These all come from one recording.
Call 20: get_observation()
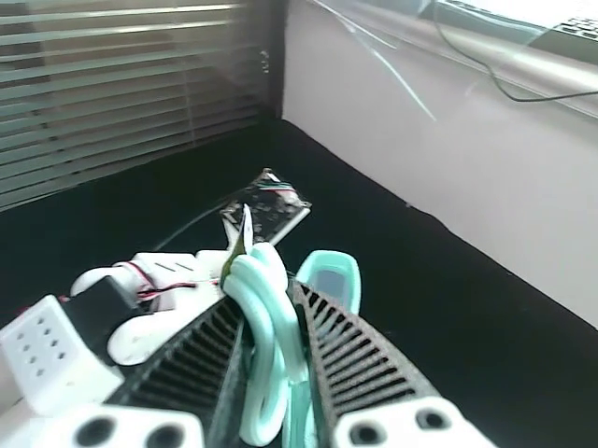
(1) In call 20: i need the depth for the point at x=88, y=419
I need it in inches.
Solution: 2.9 inches
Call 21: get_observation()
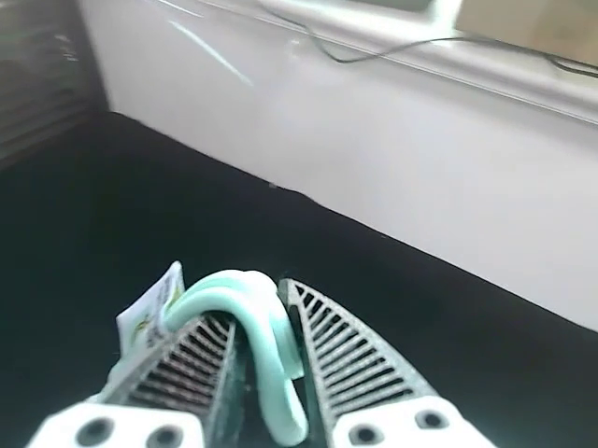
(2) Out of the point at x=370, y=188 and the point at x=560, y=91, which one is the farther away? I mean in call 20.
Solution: the point at x=370, y=188
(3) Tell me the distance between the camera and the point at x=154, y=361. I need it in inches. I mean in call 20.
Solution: 3.6 inches
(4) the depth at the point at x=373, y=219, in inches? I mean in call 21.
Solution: 22.3 inches
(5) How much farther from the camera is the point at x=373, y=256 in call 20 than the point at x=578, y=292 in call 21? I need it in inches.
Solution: 4.9 inches
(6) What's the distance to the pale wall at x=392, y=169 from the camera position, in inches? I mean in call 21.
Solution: 20.0 inches
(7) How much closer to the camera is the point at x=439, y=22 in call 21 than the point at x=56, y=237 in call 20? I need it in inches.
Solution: 7.4 inches
